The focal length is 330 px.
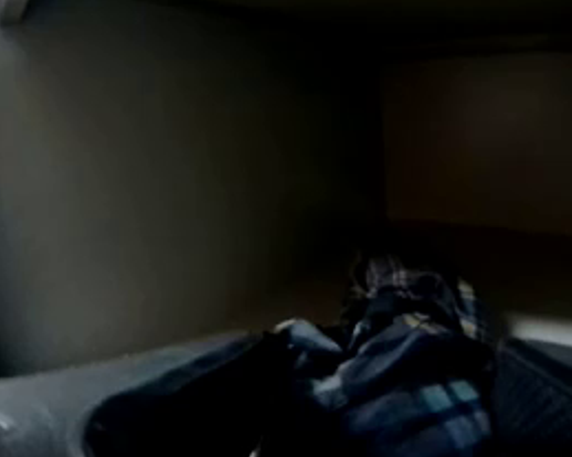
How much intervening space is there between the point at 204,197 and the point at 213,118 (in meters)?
0.052

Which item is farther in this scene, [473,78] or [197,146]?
[473,78]

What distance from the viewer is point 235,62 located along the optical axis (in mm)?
221

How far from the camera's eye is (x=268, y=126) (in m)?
0.256

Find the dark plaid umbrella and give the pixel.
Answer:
[409,411]

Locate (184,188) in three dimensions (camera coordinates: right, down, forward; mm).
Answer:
(-62, -23, 207)

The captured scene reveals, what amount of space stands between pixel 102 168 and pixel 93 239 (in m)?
0.035

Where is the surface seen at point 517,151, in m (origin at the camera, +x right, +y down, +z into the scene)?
(0.254, -0.081, 0.303)

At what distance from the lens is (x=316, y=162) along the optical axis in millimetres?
310

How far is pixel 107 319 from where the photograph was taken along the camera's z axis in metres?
0.178

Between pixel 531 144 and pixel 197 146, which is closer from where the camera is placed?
pixel 197 146

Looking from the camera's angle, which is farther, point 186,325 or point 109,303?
point 186,325

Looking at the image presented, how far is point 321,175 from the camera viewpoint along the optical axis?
31.7 centimetres

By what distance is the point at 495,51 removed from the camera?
11.03 inches

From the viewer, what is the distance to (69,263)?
16.1 centimetres

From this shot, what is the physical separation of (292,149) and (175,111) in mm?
113

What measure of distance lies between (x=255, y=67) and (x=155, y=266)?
0.154 meters

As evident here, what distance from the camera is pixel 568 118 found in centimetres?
25.3
